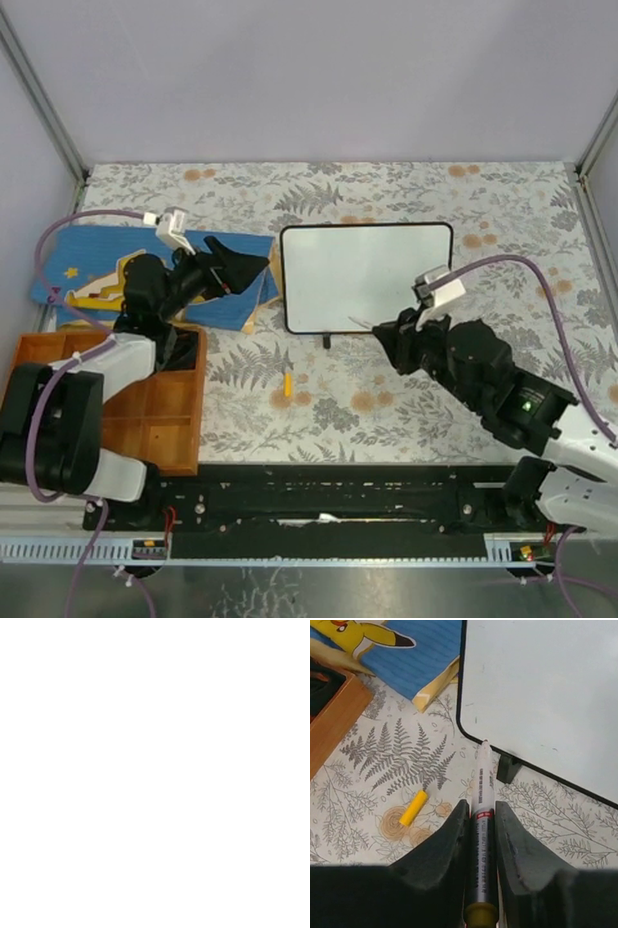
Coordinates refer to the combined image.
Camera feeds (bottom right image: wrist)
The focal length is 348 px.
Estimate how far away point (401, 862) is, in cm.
8.4
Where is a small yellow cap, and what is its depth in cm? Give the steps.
Location: (413, 808)
Endpoints: (403, 824), (425, 792)
Size in the image = √((425 − 403)² + (824 − 792)²) = 39 px
Real size ≈ 4.2 cm
Depth = focal length × real size / size in the image = 348 × 4.2 / 39 = 37.5 cm
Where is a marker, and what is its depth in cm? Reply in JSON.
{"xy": [482, 782], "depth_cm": 16.4}
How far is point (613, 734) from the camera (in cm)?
28.9
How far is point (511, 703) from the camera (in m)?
0.335
